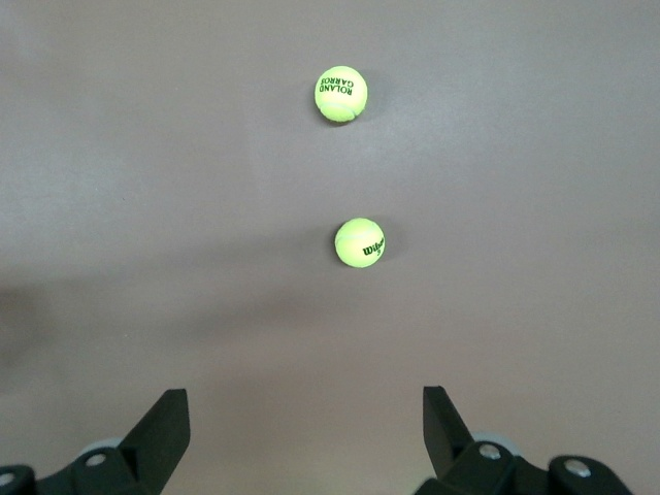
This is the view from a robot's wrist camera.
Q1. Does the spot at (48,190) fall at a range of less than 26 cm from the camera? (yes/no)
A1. No.

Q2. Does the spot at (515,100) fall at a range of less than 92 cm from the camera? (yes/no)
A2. Yes.

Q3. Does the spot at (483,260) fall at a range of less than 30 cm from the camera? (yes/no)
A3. No.

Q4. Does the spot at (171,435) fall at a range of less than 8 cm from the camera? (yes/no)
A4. No.

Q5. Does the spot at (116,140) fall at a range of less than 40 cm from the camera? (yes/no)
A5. No.

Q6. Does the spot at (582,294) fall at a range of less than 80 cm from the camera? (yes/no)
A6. Yes.

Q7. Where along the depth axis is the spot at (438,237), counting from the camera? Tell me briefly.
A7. 58.3 cm.

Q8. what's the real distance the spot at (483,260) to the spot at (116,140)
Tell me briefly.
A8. My estimate is 55.8 cm.

